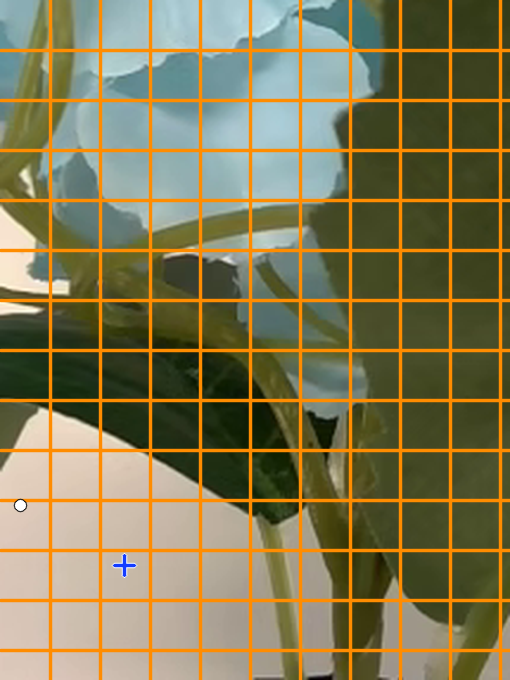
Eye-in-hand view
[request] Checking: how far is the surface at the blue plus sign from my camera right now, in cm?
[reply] around 28.1 cm
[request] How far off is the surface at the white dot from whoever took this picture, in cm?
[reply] around 28.3 cm
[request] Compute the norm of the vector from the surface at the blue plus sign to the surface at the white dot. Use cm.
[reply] around 3.5 cm
